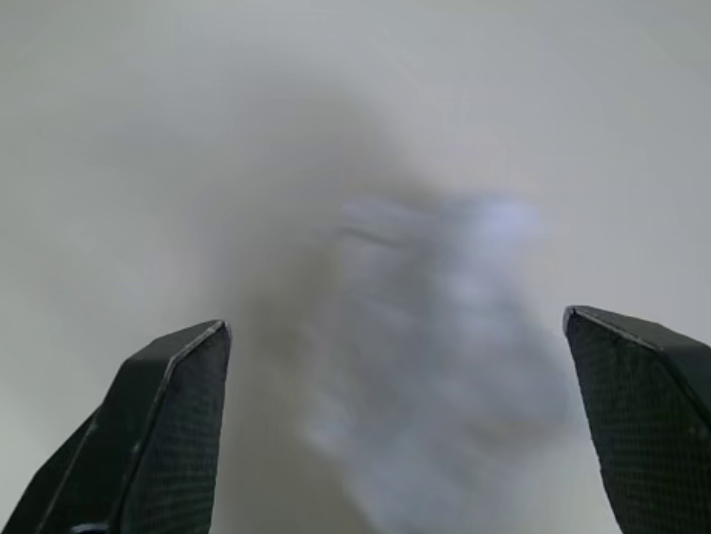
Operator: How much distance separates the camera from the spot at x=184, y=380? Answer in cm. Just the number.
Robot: 7.5
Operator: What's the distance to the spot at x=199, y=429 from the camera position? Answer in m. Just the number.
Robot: 0.080
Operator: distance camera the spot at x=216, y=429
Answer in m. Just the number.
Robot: 0.089
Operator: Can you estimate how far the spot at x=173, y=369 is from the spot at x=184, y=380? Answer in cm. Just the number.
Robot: 0.3
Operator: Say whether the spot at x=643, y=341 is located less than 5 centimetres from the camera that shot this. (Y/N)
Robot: N
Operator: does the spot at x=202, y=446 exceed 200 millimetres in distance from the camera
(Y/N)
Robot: N
